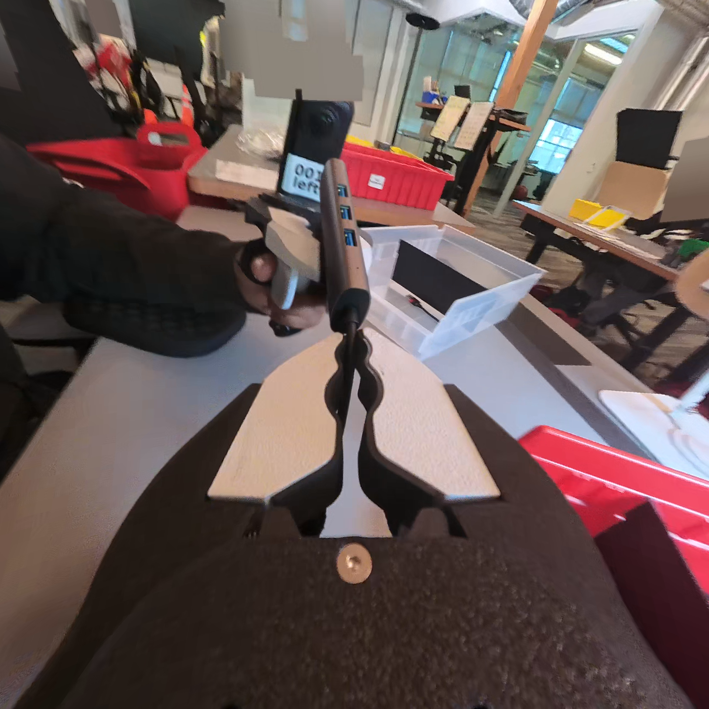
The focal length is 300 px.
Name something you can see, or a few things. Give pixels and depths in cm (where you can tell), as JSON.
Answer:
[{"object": "hub", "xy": [343, 245], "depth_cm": 13.8}, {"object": "clear plastic bin", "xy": [460, 276]}]

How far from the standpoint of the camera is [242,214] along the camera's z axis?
68.6 centimetres

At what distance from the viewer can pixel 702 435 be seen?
397 millimetres

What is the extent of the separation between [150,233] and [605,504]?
0.445 m

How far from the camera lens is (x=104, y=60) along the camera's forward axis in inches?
112.54

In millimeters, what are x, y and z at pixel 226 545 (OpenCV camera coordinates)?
(-24, 36, 55)

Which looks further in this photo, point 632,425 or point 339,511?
point 632,425

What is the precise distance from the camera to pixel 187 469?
0.227ft

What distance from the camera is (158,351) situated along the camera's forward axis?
30.8 cm

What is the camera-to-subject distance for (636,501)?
0.678 ft

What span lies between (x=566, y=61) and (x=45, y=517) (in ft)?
21.754

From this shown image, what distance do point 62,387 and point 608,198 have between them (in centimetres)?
249.1

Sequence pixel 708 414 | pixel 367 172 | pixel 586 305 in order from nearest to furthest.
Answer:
pixel 367 172, pixel 708 414, pixel 586 305

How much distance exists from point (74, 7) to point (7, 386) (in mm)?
5074

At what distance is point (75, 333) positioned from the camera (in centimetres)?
37.3

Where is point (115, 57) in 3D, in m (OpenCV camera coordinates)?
(-2.308, -2.864, 2.871)

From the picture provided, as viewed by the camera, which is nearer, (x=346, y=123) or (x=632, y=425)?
(x=346, y=123)

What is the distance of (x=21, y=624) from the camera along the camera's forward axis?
0.152 metres
